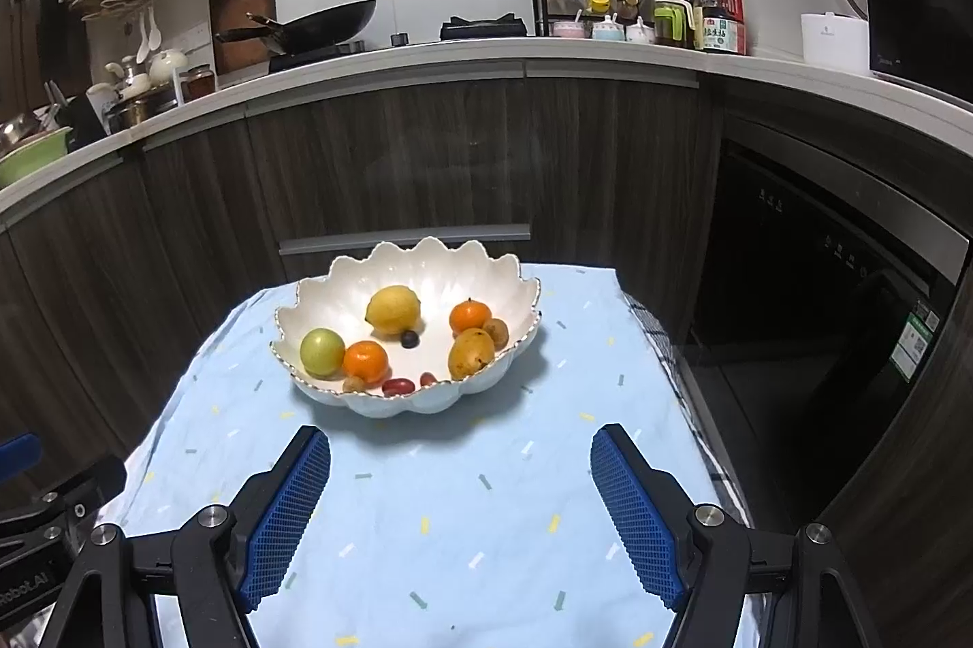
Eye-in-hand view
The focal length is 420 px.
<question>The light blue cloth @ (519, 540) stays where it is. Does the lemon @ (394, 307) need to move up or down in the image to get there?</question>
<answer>down</answer>
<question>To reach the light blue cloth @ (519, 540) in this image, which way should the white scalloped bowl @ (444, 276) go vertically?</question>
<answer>down</answer>
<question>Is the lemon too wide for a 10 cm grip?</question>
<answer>no</answer>
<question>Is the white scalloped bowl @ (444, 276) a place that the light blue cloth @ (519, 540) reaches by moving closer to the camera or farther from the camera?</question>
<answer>farther</answer>
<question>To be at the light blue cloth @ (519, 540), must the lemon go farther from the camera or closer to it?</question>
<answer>closer</answer>
